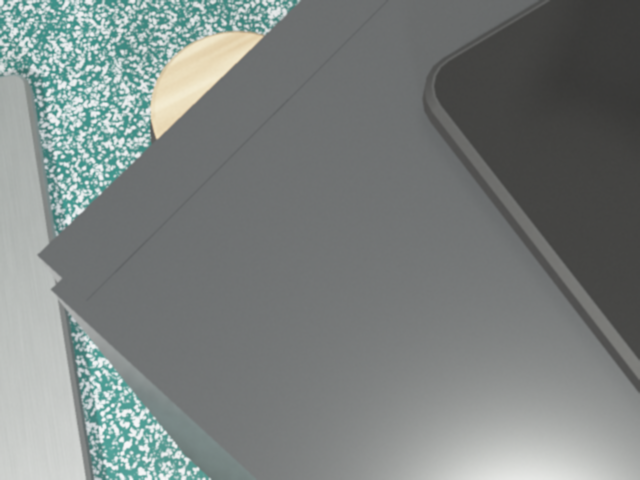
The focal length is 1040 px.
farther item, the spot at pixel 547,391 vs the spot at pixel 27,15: The spot at pixel 27,15
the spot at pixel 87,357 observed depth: 19 in
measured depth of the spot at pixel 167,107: 16 in
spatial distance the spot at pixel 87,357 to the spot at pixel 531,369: 12 in
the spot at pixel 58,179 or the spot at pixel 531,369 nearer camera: The spot at pixel 531,369
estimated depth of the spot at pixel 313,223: 9 in
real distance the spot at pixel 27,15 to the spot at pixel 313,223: 14 in
